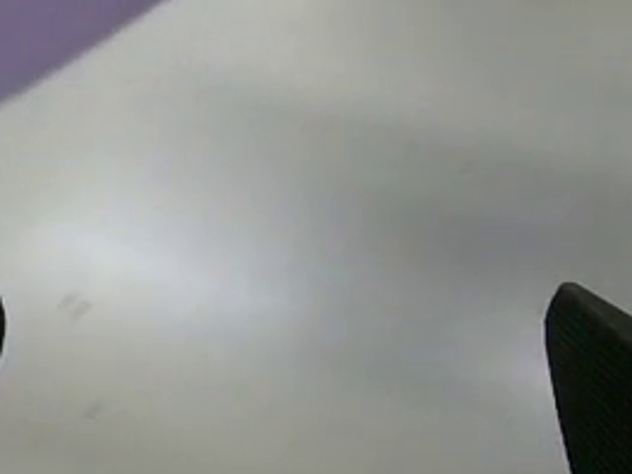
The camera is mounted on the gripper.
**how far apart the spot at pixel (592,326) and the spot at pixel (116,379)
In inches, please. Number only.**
9.2

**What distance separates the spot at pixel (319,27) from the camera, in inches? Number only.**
11.4

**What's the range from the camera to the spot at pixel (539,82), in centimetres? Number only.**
28.9

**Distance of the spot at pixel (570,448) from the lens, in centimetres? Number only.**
13.9

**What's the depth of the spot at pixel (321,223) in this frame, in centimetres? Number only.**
30.8

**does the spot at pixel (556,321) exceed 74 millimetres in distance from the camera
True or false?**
true

